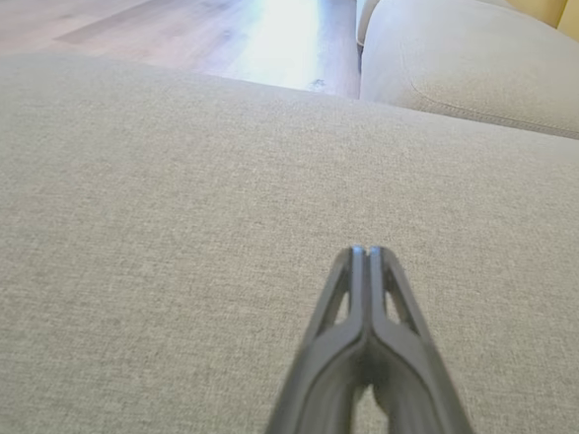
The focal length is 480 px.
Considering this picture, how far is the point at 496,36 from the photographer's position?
925mm

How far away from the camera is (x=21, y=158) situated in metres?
0.29

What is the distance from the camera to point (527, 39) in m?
0.97

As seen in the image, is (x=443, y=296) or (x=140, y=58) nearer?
(x=443, y=296)

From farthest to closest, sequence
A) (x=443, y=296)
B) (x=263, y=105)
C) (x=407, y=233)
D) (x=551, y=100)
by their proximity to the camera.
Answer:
(x=551, y=100)
(x=263, y=105)
(x=407, y=233)
(x=443, y=296)

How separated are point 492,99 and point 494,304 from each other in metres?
0.50

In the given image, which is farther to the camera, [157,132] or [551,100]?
[551,100]

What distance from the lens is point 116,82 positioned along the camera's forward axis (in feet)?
1.36

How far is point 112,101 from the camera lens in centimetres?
37.5

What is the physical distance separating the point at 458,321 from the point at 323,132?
0.636 feet

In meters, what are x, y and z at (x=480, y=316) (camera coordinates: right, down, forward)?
(0.089, 0.047, 0.215)

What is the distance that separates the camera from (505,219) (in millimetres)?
280

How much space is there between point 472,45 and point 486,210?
0.65 meters

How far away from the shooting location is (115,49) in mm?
1647

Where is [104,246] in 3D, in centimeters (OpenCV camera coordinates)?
(-8.3, 1.3, 23.3)

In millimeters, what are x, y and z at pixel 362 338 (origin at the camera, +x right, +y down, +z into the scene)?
(12, 19, 75)

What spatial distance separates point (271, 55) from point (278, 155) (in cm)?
166.1

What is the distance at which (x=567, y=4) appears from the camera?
1.45 meters

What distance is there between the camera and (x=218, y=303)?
21.1 centimetres

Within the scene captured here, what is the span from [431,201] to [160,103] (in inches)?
8.64

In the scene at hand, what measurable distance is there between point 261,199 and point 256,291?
7.1 cm

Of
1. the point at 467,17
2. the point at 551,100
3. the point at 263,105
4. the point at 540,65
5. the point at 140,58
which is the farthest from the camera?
the point at 140,58

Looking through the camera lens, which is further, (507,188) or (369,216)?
(507,188)
